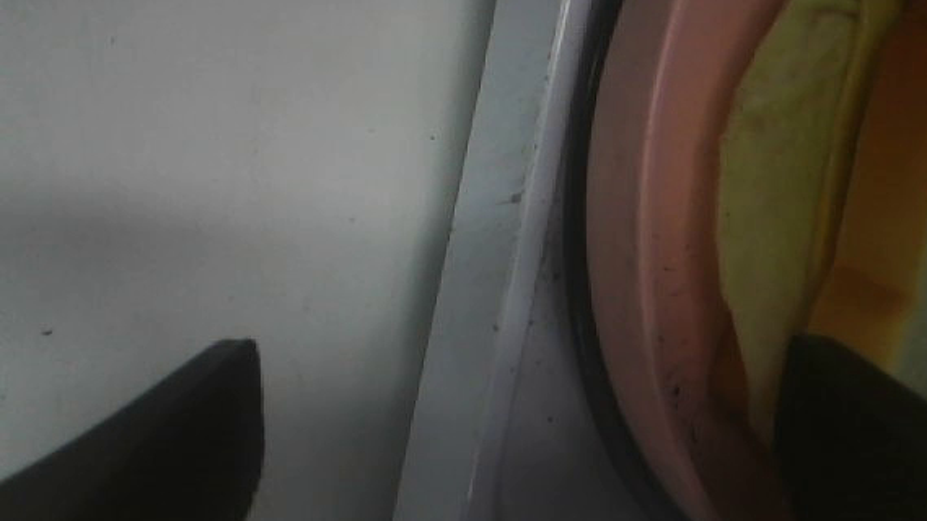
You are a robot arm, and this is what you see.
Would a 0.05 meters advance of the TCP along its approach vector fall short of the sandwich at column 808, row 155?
yes
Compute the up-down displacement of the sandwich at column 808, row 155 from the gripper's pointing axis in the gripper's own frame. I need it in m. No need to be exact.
up: 0.01
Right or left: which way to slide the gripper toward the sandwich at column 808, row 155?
right
